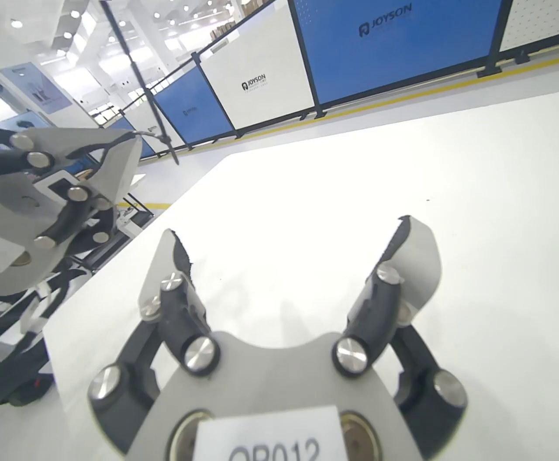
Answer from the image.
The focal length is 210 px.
1. What is the distance between the camera and the surface at [472, 142]?
267 mm
2. Quick one: depth of the surface at [303, 309]?
198 mm
3. depth of the surface at [237, 272]
264 mm
4. Where along the depth axis is the surface at [345, 278], counting from the camera?
205 mm
